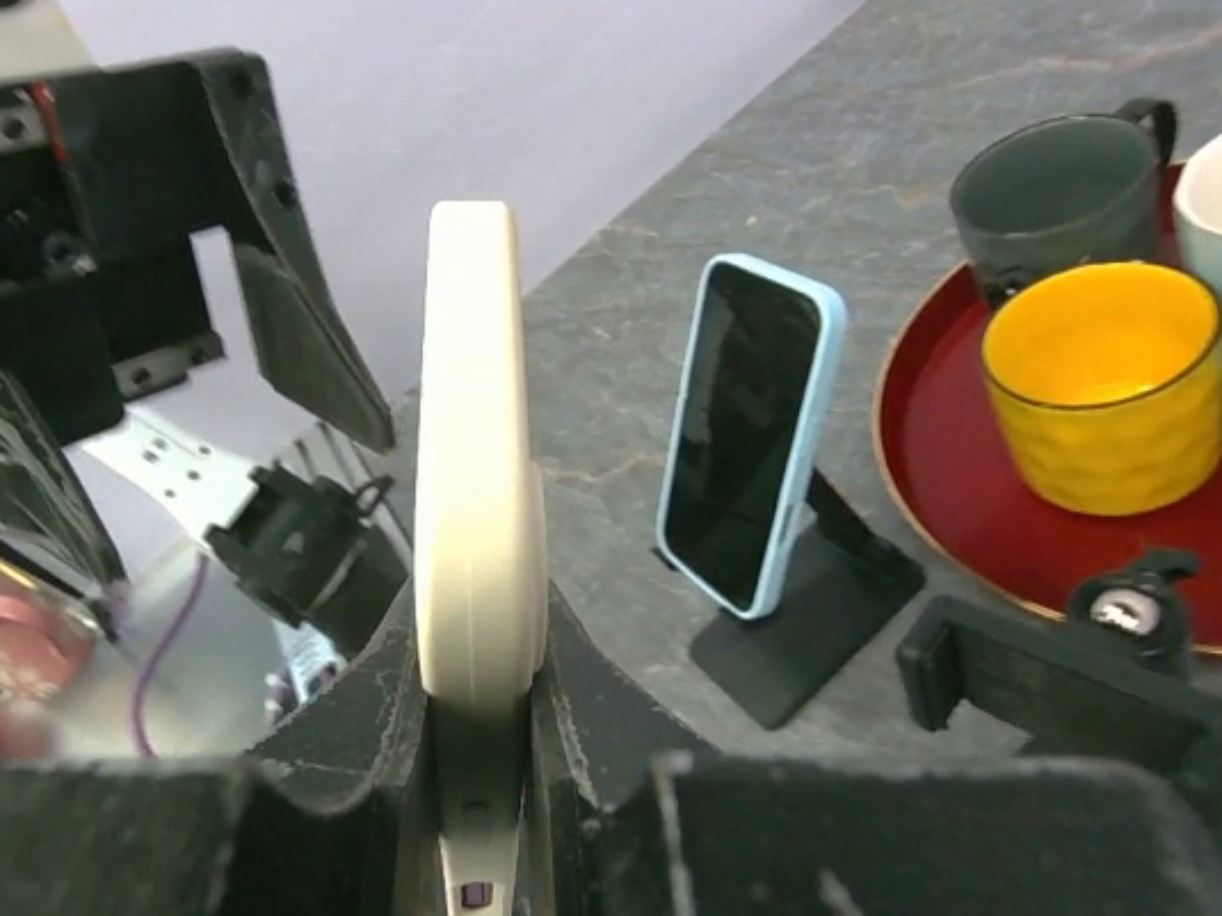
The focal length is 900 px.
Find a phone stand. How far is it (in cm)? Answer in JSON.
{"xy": [850, 579], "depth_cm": 46.3}
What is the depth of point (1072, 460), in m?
0.386
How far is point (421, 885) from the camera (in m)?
0.085
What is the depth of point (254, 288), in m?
0.275
